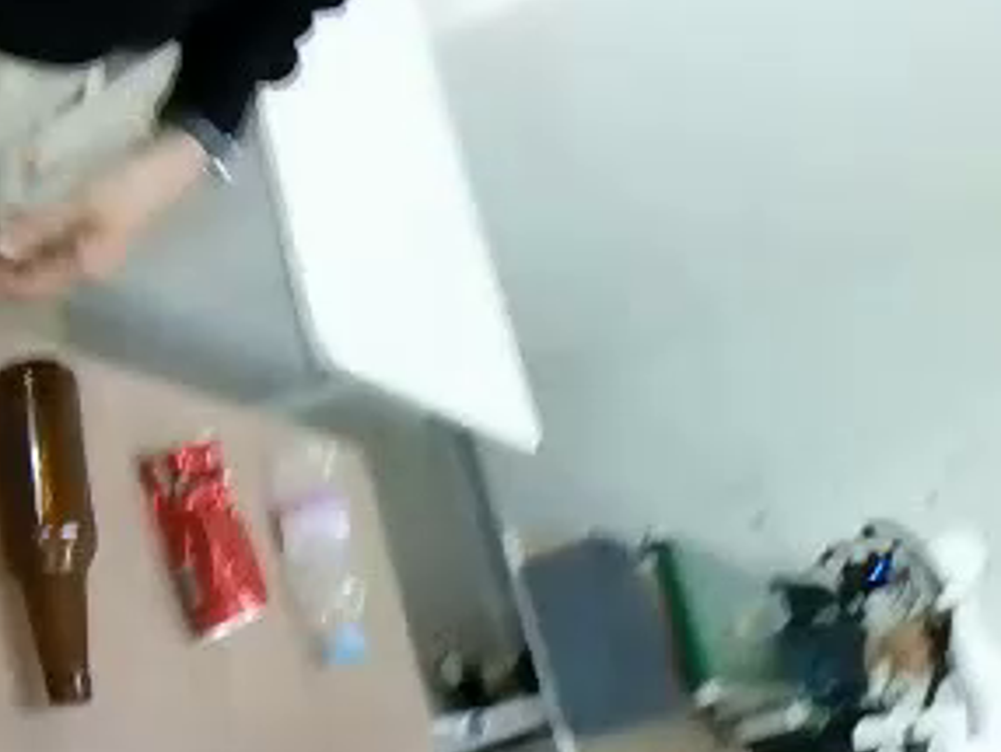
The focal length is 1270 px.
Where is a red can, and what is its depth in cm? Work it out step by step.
Pixel: (204, 543)
Endpoints: (173, 449), (236, 627)
Size in the image = √((236 − 173)² + (627 − 449)²) = 189 px
True size ≈ 12.3 cm
Distance from the camera = focal length × true size / size in the image = 1270 × 12.3 / 189 = 82.7 cm
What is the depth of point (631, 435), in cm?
390.1
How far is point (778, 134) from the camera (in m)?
2.883
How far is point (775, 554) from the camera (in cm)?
382.7
